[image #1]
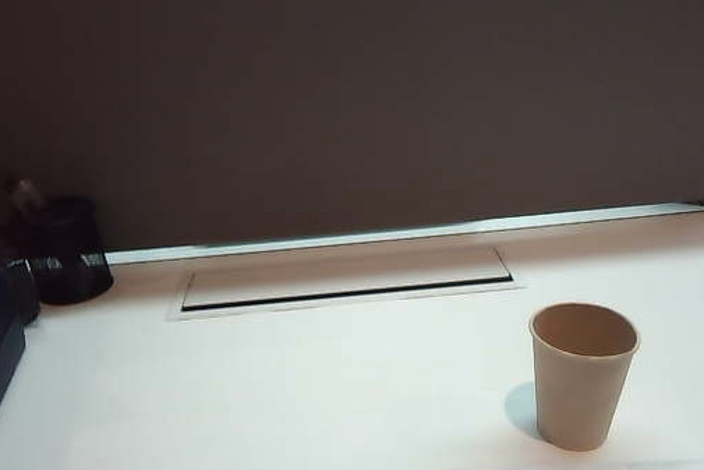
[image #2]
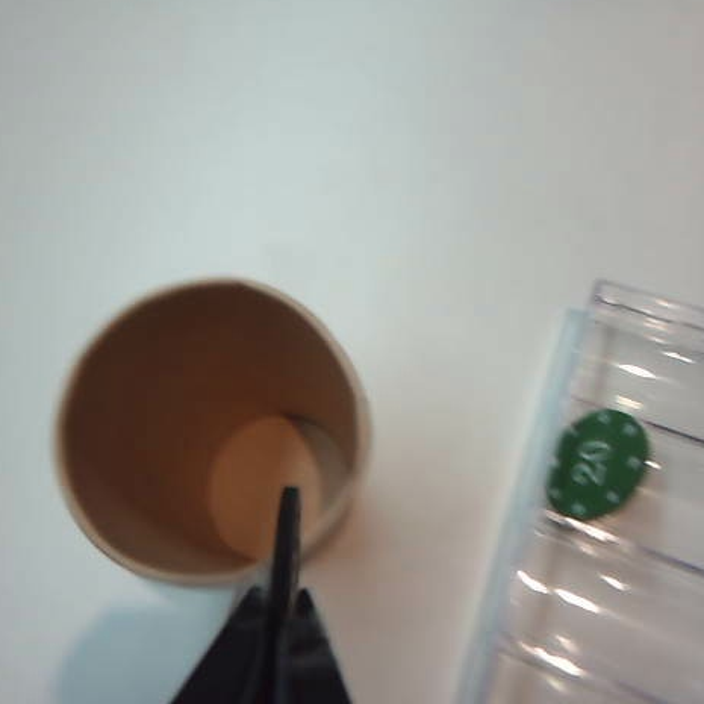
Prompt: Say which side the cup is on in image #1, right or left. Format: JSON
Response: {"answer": "right"}

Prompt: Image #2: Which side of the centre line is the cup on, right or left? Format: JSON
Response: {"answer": "left"}

